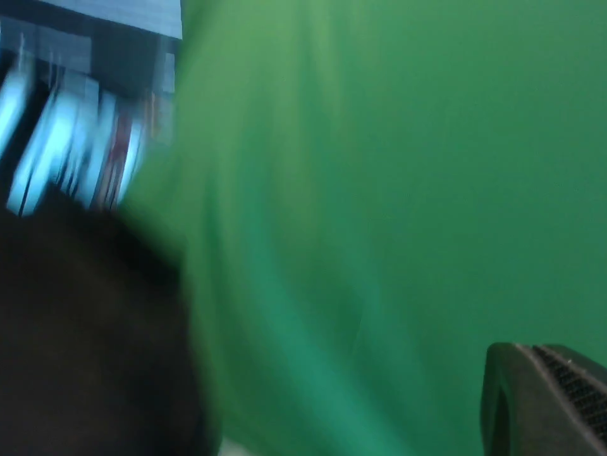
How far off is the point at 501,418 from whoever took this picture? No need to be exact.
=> Close to 4 inches.
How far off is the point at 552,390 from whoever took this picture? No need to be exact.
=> Close to 4 inches.
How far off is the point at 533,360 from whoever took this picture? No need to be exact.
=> Close to 4 inches.
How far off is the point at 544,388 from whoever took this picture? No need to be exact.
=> Close to 4 inches.
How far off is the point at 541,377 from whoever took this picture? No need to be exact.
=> Close to 4 inches.
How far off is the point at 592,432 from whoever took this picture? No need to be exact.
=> Close to 3 inches.
